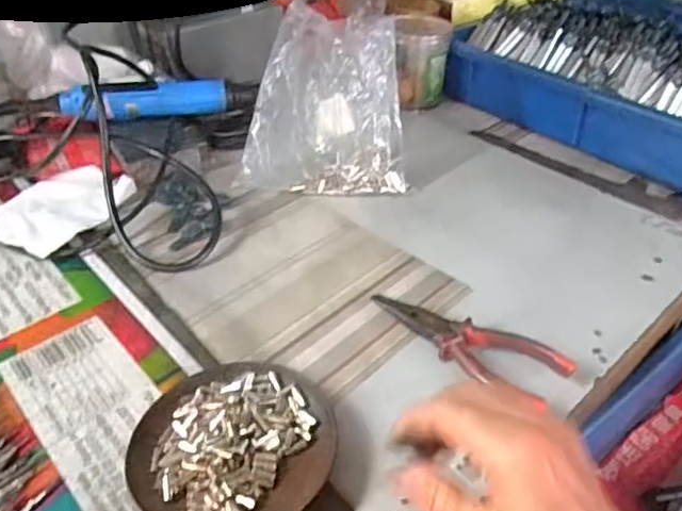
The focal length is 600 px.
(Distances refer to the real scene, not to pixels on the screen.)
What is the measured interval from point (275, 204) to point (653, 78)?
41.2 centimetres

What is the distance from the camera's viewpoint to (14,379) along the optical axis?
1.321ft

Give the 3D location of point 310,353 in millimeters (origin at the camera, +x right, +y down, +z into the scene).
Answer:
(-21, 69, 422)

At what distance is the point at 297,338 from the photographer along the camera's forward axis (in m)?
0.432

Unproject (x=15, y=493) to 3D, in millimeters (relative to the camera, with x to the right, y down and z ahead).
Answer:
(-179, 131, 336)

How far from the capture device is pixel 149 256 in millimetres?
516

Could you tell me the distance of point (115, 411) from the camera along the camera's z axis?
0.384 meters

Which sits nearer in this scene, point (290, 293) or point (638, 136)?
point (290, 293)

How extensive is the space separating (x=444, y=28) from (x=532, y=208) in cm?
27.2

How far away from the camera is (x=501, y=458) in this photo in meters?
0.249

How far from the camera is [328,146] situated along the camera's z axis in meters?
0.592

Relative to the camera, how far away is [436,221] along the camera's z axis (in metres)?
0.550

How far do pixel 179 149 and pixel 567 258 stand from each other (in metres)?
0.377

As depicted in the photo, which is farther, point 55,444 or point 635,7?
point 635,7

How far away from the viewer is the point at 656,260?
1.682 ft

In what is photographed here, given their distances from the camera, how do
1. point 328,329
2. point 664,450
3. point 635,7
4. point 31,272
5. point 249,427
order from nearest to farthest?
1. point 249,427
2. point 328,329
3. point 31,272
4. point 664,450
5. point 635,7

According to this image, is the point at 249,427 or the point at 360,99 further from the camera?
the point at 360,99

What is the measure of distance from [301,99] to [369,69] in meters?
0.082

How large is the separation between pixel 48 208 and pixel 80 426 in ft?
0.798

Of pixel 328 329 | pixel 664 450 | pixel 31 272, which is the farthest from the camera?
pixel 664 450

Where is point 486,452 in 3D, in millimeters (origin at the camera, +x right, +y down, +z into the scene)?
(62, 84, 255)

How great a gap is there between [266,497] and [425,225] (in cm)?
29.7

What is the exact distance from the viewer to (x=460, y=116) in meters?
0.729
